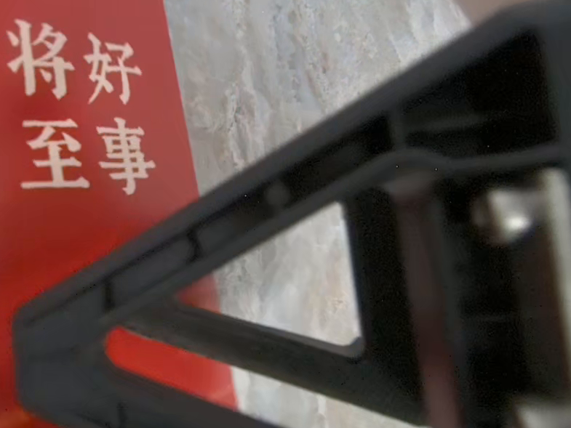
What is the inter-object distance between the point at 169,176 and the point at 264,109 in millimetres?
58

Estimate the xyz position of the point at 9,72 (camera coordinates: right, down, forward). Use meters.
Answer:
(-0.070, -0.034, 0.111)

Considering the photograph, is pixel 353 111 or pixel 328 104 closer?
pixel 353 111

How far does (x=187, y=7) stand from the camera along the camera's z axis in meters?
0.168

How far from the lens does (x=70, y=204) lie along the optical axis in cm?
11.8

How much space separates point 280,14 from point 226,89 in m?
0.058

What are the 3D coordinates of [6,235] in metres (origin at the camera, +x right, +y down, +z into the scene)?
(-0.065, 0.005, 0.103)

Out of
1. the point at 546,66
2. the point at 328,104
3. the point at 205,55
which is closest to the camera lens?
the point at 546,66

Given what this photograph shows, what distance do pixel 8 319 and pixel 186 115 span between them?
0.270 feet

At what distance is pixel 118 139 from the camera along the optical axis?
0.436ft

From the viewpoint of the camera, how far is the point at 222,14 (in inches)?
7.19

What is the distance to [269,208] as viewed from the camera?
6.7 cm

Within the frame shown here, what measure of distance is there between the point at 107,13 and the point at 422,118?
0.379ft

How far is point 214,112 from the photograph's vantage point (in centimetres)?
16.7

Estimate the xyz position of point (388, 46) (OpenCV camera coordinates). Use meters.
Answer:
(0.054, -0.089, 0.289)

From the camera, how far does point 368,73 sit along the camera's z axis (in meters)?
0.261

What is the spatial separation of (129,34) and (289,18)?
0.093 m

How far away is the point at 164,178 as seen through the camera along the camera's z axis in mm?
144

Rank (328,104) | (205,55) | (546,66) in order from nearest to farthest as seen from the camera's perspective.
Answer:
(546,66), (205,55), (328,104)

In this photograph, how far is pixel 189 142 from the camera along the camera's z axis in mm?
155

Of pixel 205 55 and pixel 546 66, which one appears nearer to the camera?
pixel 546 66
